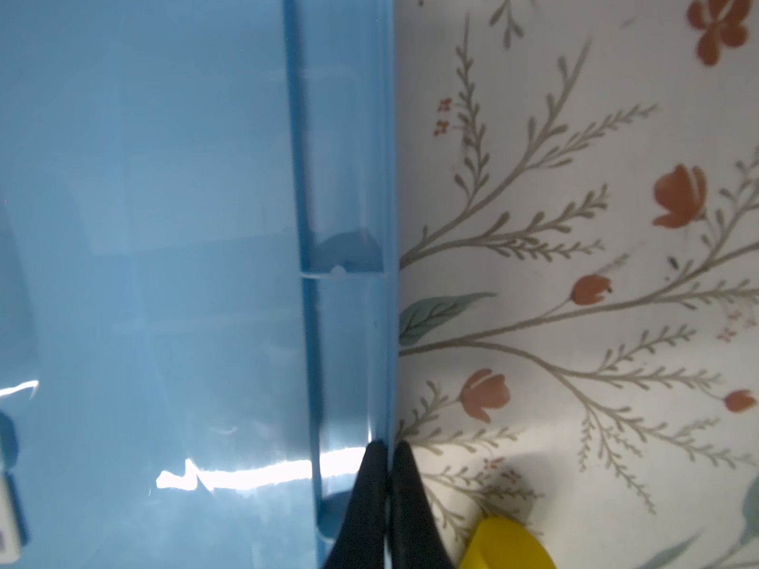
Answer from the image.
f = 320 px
Would the blue lid at (123,247) appear on the left or right if this photo were shown mirrored?

right

If a wipe transition reveals the image starting from the right edge, is the gripper revealed after or before the blue lid at (123,247)?

before

Suppose the wrist-camera picture is spun 180 degrees. Of the blue lid at (123,247) or the yellow stick at (507,546), which ends up closer to the image's top?

the yellow stick

